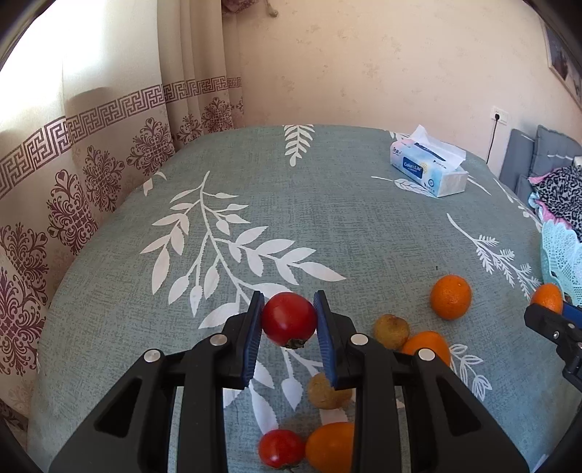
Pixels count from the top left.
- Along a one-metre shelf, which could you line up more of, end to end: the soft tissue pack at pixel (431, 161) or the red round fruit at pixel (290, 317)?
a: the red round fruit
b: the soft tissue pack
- a
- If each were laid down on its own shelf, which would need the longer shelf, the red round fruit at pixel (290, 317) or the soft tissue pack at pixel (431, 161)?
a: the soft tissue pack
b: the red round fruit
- a
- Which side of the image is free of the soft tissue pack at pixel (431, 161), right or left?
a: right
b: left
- b
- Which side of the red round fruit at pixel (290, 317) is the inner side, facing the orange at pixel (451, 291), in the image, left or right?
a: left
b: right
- b
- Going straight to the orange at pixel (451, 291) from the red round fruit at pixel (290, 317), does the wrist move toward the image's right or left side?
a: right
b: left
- a
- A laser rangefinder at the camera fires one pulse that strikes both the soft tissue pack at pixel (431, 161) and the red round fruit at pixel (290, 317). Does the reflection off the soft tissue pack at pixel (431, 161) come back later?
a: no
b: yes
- b
